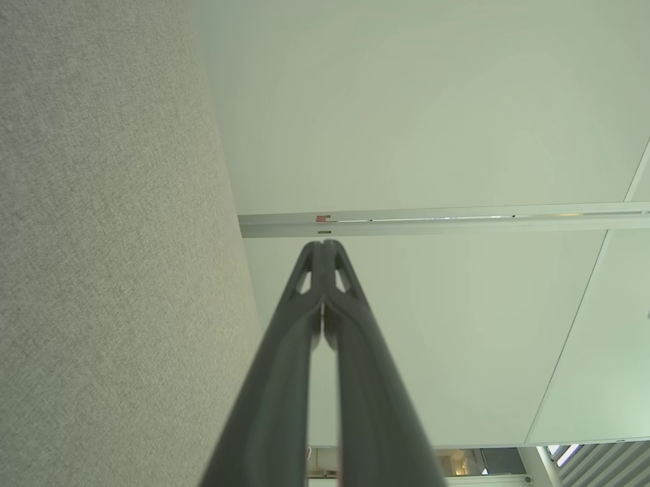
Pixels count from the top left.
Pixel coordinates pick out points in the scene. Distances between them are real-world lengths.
distance from the spot at column 204, row 306 to the spot at column 168, row 327 is roughly 69 millimeters
distance from the spot at column 535, row 360 to the spot at column 466, row 354 is roughly 213 millimeters
distance from the spot at column 149, row 346 to the spot at column 440, row 177 is roughly 684 millimeters
Relative to the camera, the spot at column 168, row 327 sits at a depth of 280 millimeters.
